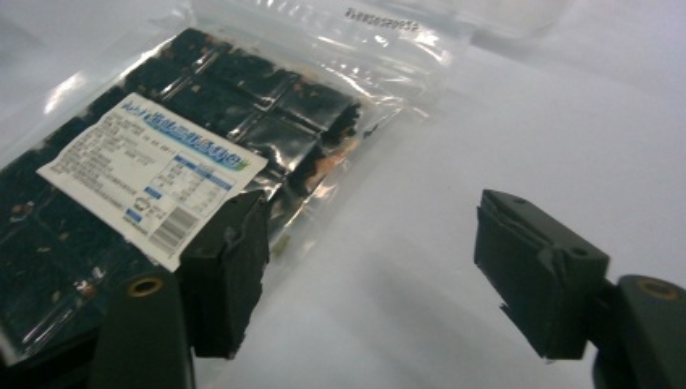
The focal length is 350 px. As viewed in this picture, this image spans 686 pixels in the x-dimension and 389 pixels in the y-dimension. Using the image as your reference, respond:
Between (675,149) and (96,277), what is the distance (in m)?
0.264

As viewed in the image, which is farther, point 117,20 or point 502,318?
point 117,20

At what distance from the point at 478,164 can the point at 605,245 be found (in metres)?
0.063

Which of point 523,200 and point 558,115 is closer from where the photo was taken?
point 523,200

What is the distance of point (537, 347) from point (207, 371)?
117 mm

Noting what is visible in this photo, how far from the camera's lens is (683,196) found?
0.513ft

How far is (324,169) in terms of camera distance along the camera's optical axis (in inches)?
6.56

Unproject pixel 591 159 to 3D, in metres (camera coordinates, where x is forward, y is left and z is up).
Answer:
(0.169, -0.120, 0.017)

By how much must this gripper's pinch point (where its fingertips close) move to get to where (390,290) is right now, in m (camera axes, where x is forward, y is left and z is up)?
(0.032, -0.011, -0.033)

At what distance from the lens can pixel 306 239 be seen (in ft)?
0.524

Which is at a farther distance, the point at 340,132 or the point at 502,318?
the point at 340,132

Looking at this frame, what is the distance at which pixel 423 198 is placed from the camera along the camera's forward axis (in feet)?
0.539

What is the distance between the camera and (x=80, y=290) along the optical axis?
135mm

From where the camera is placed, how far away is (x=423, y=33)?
224 millimetres

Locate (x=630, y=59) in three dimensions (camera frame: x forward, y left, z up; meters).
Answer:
(0.199, -0.164, 0.077)

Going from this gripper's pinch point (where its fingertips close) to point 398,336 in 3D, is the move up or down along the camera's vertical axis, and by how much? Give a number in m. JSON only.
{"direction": "down", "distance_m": 0.049}

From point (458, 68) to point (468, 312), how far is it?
0.138 metres

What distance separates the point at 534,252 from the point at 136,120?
182 mm

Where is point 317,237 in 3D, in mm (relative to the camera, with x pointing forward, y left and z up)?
(159, 11, -20)

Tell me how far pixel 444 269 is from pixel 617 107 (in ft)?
0.433

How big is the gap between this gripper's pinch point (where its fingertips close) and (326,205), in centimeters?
5.6

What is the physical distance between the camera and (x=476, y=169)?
170 millimetres

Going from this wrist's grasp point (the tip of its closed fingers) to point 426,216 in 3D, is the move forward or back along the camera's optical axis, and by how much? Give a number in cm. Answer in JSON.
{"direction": "forward", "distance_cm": 4.7}

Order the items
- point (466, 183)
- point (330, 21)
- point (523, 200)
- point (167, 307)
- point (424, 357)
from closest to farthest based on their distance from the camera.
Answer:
point (167, 307)
point (523, 200)
point (424, 357)
point (466, 183)
point (330, 21)

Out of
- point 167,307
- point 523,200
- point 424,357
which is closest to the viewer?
point 167,307

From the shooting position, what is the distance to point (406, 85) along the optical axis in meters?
0.202

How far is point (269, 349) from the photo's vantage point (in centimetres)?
13.8
